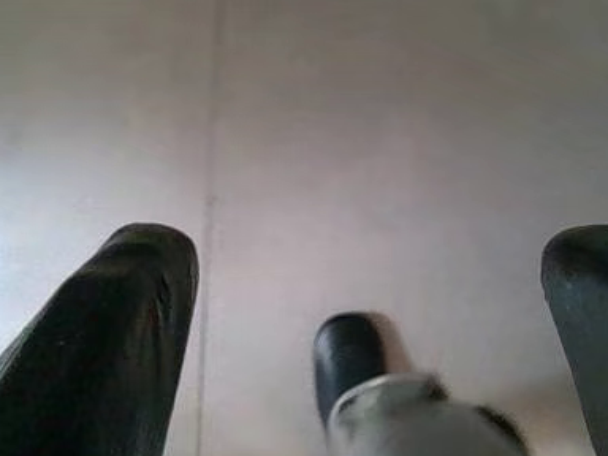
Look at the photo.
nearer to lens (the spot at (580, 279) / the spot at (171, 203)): spot at (580, 279)
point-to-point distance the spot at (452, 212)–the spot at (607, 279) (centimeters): 55.1
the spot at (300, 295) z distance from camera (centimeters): 62.7
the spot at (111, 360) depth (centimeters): 6.6
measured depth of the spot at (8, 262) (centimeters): 63.0
